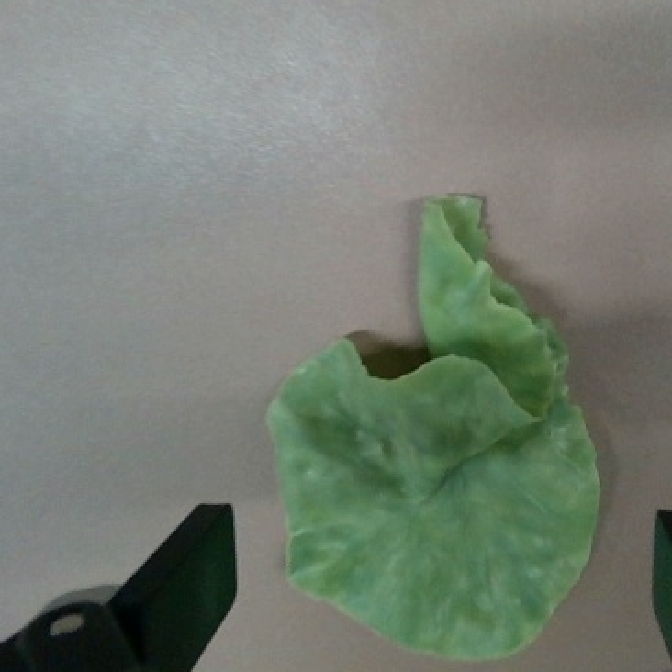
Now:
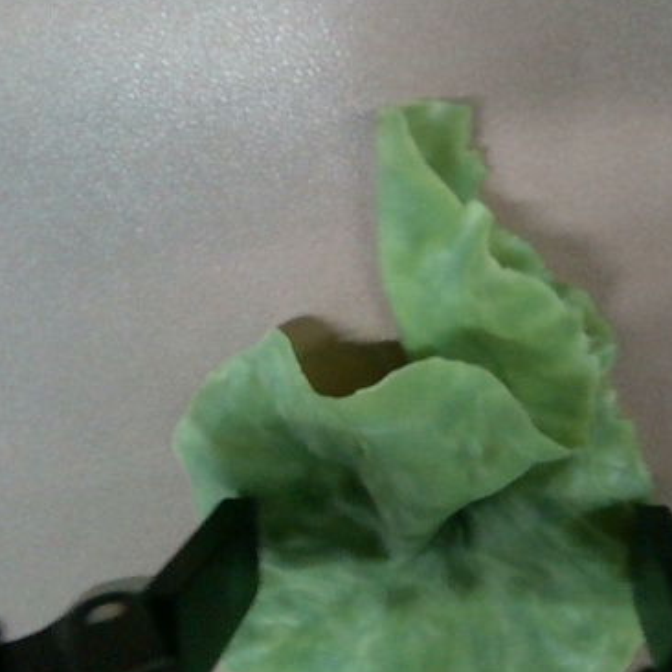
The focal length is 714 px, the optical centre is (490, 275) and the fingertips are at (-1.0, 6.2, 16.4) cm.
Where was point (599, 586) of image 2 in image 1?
[556, 519]
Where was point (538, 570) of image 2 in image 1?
[515, 506]
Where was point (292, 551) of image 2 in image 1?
[343, 493]
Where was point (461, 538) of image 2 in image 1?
[462, 483]
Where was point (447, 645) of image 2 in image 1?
[449, 565]
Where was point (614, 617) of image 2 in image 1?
[566, 543]
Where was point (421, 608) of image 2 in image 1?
[432, 537]
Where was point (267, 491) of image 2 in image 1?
[332, 447]
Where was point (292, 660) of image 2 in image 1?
[338, 577]
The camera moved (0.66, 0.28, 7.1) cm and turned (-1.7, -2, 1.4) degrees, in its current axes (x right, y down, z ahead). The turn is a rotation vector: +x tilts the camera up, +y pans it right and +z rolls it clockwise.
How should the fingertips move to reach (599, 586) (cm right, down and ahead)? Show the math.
Match in image 1: (556, 519)
Lens distortion: small
Without the rotation = (556, 519) rotated by (1.7, 2, -1.4) degrees = (586, 495)
Parallax in y = 495 - 586 = -91 px
Pixels from centre = 495 - 275 = 220 px
Depth = (focal length * move down - pixels from centre * move ahead) / parallax = (714 * 0.28 - 220 * 7.1) / (-91) = (199.92 - 1562) / (-91) = -1362.08 / (-91) = 15.0 cm
Right of the camera = (x - centre x) * depth / focal length = (599 - 490) * 15.0 / 714 = 2.3 cm
Down from the camera = (y - centre y) * depth / focal length = (586 - 275) * 15.0 / 714 = 6.5 cm
Offset = (right, down, depth) - fingertips = (2.3, 6.5, 15.0) - (-1.0, 6.2, 16.4) = (3.3, 0.3, -1.4) cm
Would the fingertips close on that exact spot? maybe
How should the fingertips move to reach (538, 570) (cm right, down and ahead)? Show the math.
Match in image 1: (515, 506)
Lens distortion: small
Without the rotation = (515, 506) rotated by (1.7, 2, -1.4) degrees = (545, 482)
Parallax in y = 482 - 570 = -88 px
Pixels from centre = 482 - 275 = 207 px
Depth = (focal length * move down - pixels from centre * move ahead) / parallax = (714 * 0.28 - 207 * 7.1) / (-88) = (199.92 - 1469.7) / (-88) = -1269.78 / (-88) = 14.4 cm
Right of the camera = (x - centre x) * depth / focal length = (538 - 490) * 14.4 / 714 = 1.0 cm
Down from the camera = (y - centre y) * depth / focal length = (570 - 275) * 14.4 / 714 = 5.9 cm
Offset = (right, down, depth) - fingertips = (1.0, 5.9, 14.4) - (-1.0, 6.2, 16.4) = (2.0, -0.3, -2.0) cm
Would the fingertips close on that exact spot? maybe
